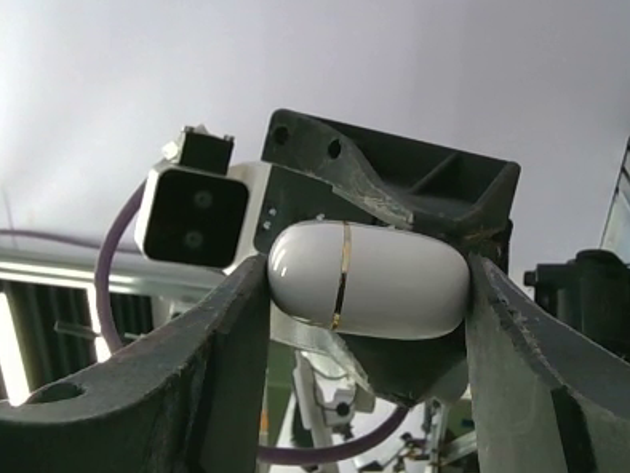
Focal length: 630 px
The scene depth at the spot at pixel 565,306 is 47.2 cm.
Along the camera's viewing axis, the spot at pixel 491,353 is 10.7 cm out.
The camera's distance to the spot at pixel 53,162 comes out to 87.6 cm.
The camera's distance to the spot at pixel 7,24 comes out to 78.0 cm.
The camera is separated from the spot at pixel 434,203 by 17.6 cm.
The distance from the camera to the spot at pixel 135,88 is 79.6 cm.
